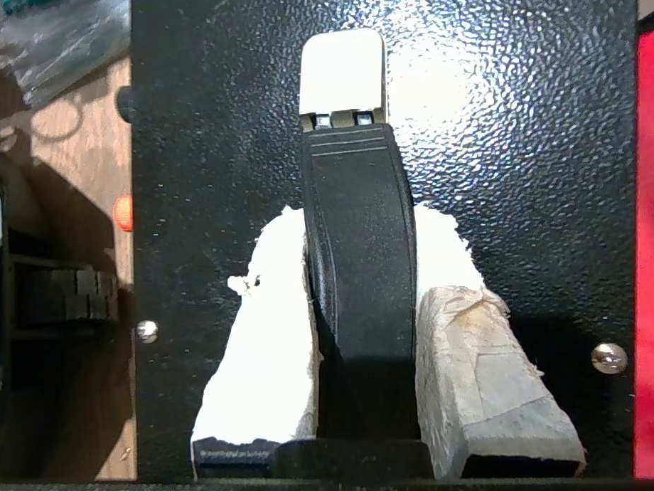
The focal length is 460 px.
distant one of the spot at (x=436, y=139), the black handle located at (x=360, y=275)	The spot at (x=436, y=139)
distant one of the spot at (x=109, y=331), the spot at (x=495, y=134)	The spot at (x=109, y=331)
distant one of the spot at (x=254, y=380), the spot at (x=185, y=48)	The spot at (x=185, y=48)
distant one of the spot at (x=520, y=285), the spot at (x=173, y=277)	The spot at (x=173, y=277)
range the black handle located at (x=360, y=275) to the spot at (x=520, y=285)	5.3 centimeters
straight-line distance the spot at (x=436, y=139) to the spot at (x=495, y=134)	1.7 centimeters
